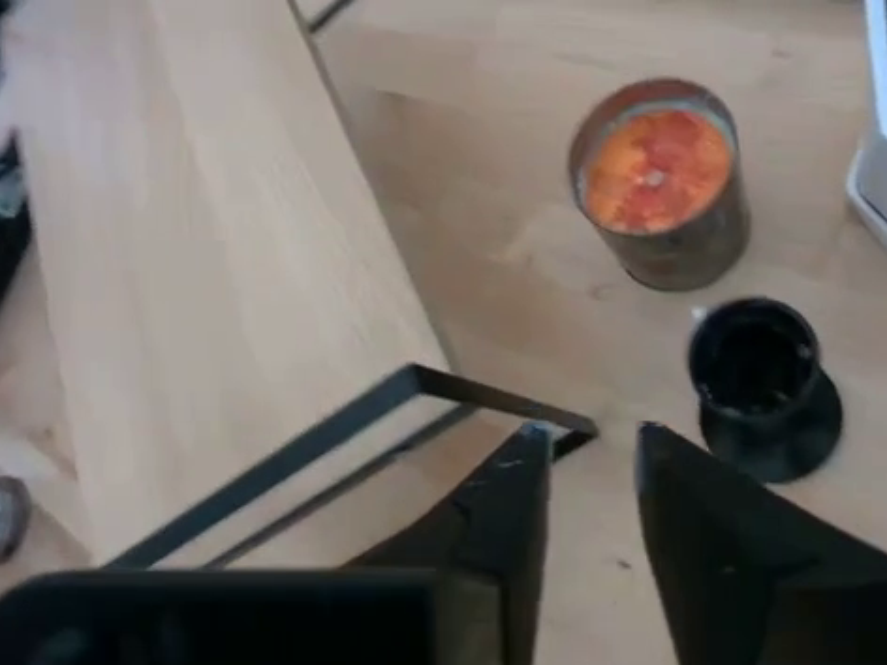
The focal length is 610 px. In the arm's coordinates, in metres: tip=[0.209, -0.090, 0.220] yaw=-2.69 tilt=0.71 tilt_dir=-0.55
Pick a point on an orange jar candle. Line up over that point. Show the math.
Orange jar candle: pixel (658, 179)
Going straight down, the gripper lands at: (738, 470)
Error right in the picture: about -0.017 m
Error up in the picture: about 0.132 m
Picture right, in the arm's axes = (cos(yaw), sin(yaw)) = (cos(-2.69), sin(-2.69)) = (-0.900, -0.436)
Picture up, in the arm's axes = (-sin(yaw), cos(yaw)) = (0.436, -0.900)
Move = error right * picture right + error up * picture up = -0.017 * (-0.900, -0.436) + 0.132 * (0.436, -0.900) = (0.073, -0.111) m
Target = tip + move = (0.209, -0.090) + (0.073, -0.111) = (0.282, -0.201) m
Distance to move = sqrt(0.073^2 + (-0.111)^2) = 0.133 m
Lined up before the move (within 0.02 m)? 0.133 >= 0.02, so no
